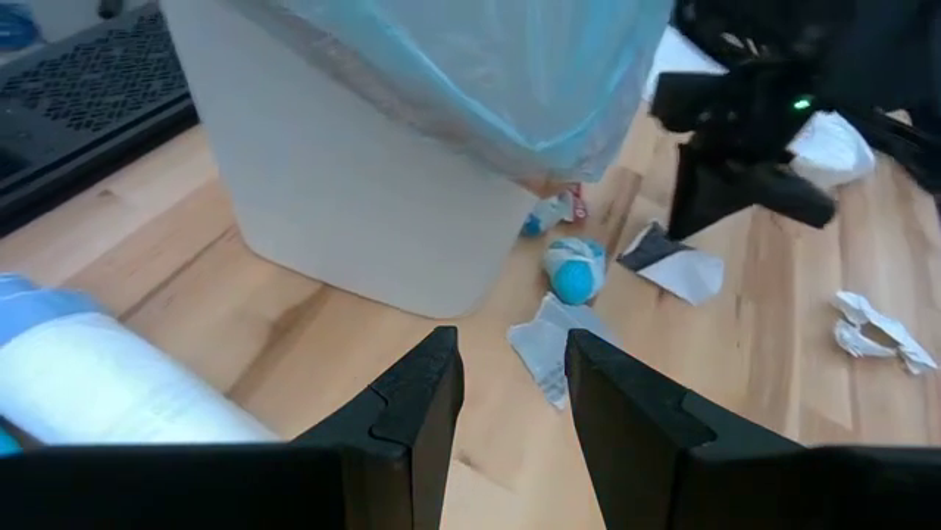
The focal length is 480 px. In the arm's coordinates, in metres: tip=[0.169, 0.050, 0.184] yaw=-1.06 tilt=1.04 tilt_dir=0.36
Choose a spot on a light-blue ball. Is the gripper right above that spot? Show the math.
Light-blue ball: pixel (575, 268)
Going straight down, the gripper lands at: (407, 523)
Offset right in the picture: about 0.107 m
Offset up in the picture: about 0.171 m
Picture right, in the arm's axes = (cos(yaw), sin(yaw)) = (cos(-1.06), sin(-1.06)) = (0.489, -0.872)
Picture up, in the arm's axes = (-sin(yaw), cos(yaw)) = (0.872, 0.489)
Move = offset right * picture right + offset up * picture up = 0.107 * (0.489, -0.872) + 0.171 * (0.872, 0.489) = (0.201, -0.010) m
Goal = tip + move = (0.169, 0.050) + (0.201, -0.010) = (0.370, 0.040) m
Distance to move = sqrt(0.201^2 + (-0.010)^2) = 0.201 m
Lined up (within 0.02 m)? 0.201 >= 0.02, so no
